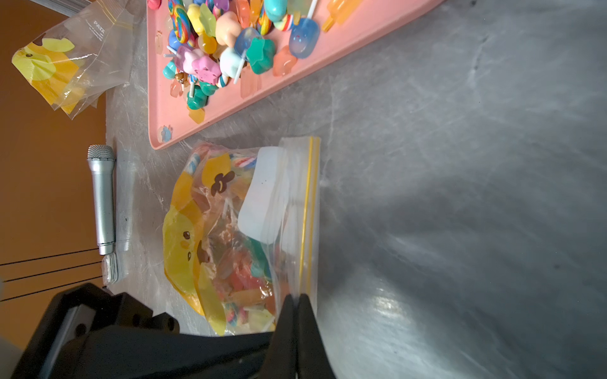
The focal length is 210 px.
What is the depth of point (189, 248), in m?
0.181
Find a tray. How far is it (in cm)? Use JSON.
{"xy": [371, 21], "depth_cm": 11.8}
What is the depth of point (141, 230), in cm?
38.0
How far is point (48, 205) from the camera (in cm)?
52.3
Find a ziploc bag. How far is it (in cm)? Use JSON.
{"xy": [74, 62], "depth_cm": 36.0}
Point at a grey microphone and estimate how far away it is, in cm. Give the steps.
Location: (102, 158)
Endpoints: (101, 145), (101, 254)
Span in pixels = 254 - 145 = 109 px
Real span ≈ 23.2 cm
Distance from the camera = focal length · real span / span in pixels = 210 · 23.2 / 109 = 44.7 cm
